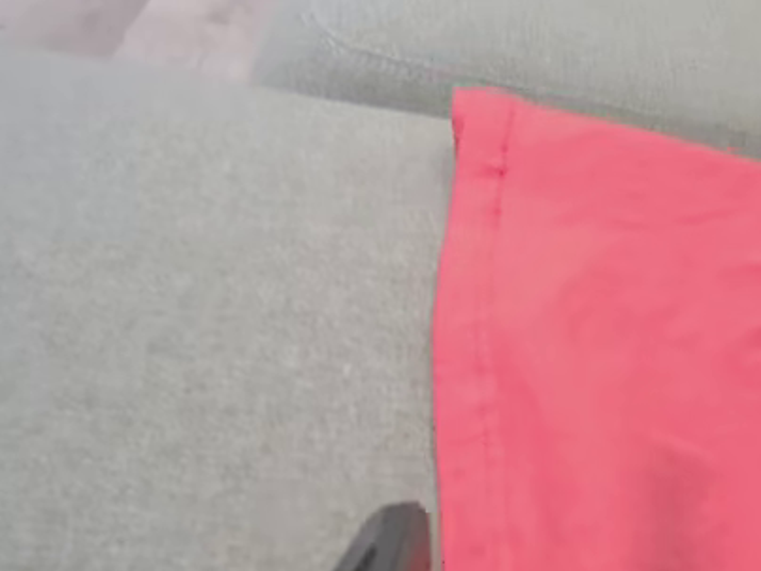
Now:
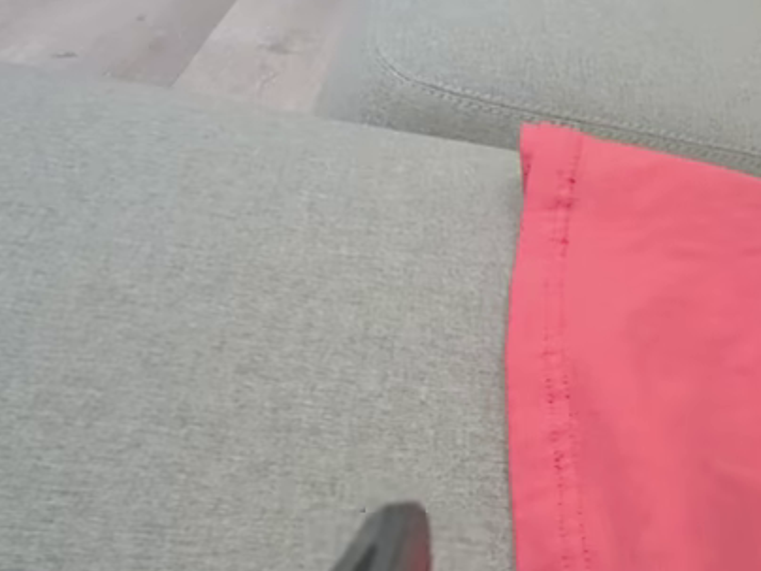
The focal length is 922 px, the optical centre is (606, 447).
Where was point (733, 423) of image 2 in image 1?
[668, 396]
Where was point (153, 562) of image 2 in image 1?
[54, 552]
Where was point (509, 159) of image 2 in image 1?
[442, 127]
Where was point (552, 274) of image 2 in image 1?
[484, 245]
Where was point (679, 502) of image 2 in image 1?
[608, 478]
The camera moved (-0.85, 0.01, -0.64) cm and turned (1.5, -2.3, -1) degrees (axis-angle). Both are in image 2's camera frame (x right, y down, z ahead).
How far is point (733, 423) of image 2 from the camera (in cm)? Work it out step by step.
Match in image 1: (668, 396)
Lens distortion: small
With the camera's turn undone = (668, 396) rotated by (-1.5, 2.3, 1) degrees = (706, 421)
Disparity in x = 706 − 733 = -27 px
Pixels from centre = 706 − 606 = 100 px
Depth = (focal length × move right − pixels from centre × move ahead) ÷ disparity = (922 × (-0.85) − 100 × (-0.64)) ÷ (-27) = (-783.7 − (-64)) ÷ (-27) = -719.7 ÷ (-27) = 26.7 cm
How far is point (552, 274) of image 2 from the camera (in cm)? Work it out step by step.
Match in image 1: (484, 245)
Lens distortion: small
With the camera's turn undone = (484, 245) rotated by (-1.5, 2.3, 1) degrees = (525, 269)
Disparity in x = 525 − 552 = -27 px
Pixels from centre = 525 − 606 = -81 px
Depth = (focal length × move right − pixels from centre × move ahead) ÷ disparity = (922 × (-0.85) − (-81) × (-0.64)) ÷ (-27) = (-783.7 − 51.84) ÷ (-27) = -835.54 ÷ (-27) = 30.9 cm
